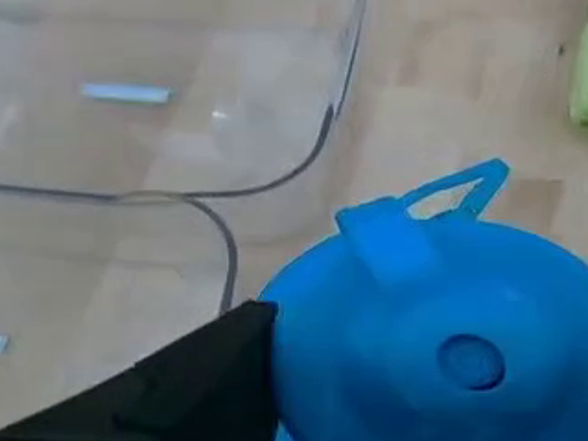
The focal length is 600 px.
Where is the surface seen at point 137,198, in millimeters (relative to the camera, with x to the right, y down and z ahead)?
(-74, -11, 297)

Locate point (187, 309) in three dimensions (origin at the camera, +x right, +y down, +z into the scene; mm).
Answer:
(-47, 40, 277)

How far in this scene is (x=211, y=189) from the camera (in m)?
0.295

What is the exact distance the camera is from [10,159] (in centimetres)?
31.1

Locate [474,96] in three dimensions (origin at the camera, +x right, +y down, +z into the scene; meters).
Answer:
(0.091, -0.062, 0.292)

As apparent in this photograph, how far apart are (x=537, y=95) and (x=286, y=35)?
0.437 feet

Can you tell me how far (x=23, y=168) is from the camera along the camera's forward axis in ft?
1.014

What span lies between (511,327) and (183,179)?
237mm

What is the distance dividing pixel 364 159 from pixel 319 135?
0.025m

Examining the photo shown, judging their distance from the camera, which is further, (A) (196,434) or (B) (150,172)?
(B) (150,172)

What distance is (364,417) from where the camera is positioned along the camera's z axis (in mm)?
82

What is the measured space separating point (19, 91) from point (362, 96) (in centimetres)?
17.6

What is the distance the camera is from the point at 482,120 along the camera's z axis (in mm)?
288

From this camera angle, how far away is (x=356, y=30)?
0.313m

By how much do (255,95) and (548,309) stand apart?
0.247 metres

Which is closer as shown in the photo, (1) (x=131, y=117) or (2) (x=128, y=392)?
(2) (x=128, y=392)

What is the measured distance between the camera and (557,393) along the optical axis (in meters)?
0.077

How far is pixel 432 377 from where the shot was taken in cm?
7.7

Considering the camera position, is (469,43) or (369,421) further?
(469,43)

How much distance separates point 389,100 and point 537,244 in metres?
0.222

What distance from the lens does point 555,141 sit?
27.7 centimetres
